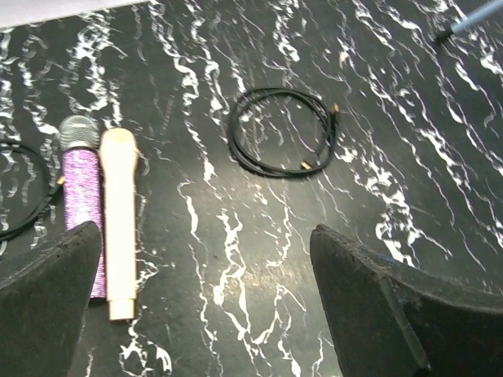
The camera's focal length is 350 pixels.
Of the two sideways gaps around the cream microphone located at 118,153, is the gap to the left border the smaller one?
(A) no
(B) yes
Answer: (B) yes
A vertical line starts at the photo's centre and slides sideways. To cross the purple microphone located at 80,137 before reaching a side edge, which way should it slide, left or right?
(A) left
(B) right
Answer: (A) left
